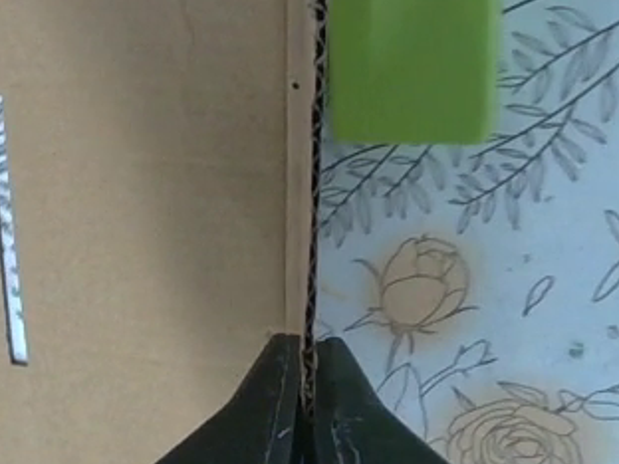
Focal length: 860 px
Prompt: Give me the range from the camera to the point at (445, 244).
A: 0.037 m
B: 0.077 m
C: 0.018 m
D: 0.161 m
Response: D

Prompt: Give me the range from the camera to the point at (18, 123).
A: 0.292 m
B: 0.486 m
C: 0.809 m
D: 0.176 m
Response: D

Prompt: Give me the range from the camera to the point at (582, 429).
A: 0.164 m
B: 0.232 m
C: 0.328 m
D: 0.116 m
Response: A

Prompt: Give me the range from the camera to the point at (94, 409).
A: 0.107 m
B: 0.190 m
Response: B

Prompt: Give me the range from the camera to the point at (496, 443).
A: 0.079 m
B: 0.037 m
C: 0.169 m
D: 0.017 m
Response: C

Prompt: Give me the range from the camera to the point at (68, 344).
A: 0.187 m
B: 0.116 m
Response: A

